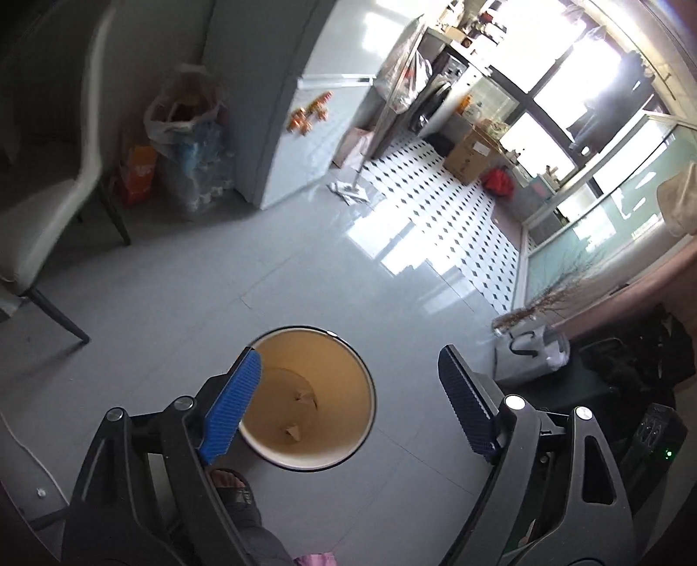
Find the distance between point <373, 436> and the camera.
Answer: 77.5 centimeters
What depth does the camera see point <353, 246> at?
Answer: 114.0 centimeters
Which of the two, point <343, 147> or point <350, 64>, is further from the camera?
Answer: point <343, 147>
